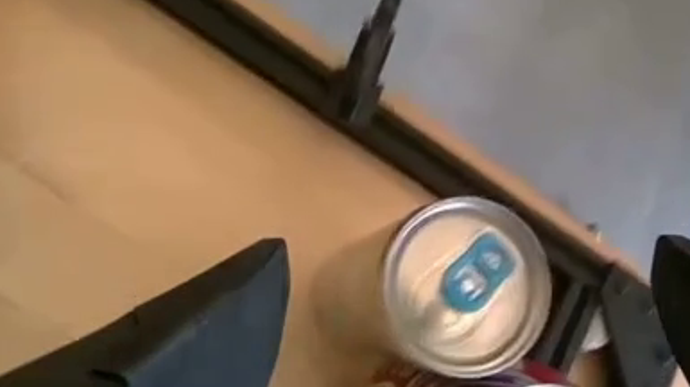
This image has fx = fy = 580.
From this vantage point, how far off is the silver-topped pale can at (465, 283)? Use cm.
Depth: 17.8 centimetres.
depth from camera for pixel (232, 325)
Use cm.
Around 8.3 centimetres.
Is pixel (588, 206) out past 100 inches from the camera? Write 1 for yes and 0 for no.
0
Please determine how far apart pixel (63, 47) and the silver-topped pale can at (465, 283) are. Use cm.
My estimate is 22.7 centimetres.
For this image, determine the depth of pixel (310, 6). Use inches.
I'd say 49.2 inches.
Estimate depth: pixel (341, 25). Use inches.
I'd say 49.5 inches.
